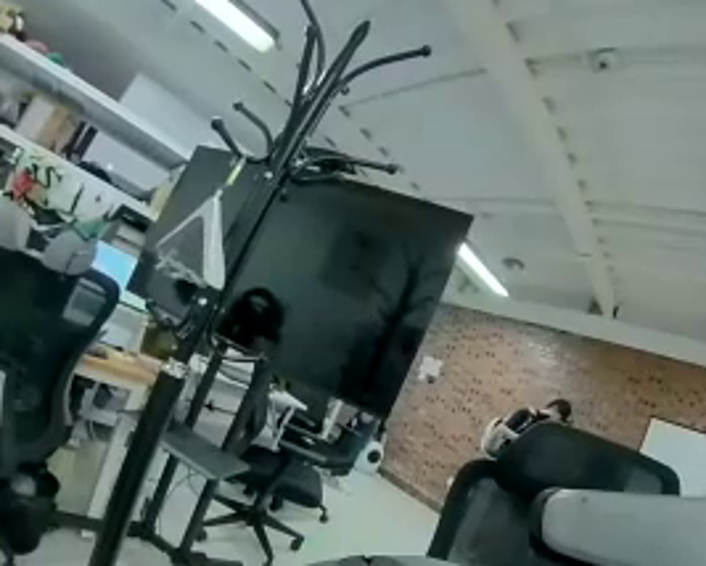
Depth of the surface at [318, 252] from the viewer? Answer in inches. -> ~53 inches
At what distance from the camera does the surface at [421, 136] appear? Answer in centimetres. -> ~311 centimetres
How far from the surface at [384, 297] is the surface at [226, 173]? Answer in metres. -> ~0.86 metres
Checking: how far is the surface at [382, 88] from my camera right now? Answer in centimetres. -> ~278 centimetres
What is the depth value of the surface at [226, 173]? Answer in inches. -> ~63 inches
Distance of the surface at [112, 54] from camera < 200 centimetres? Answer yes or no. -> no
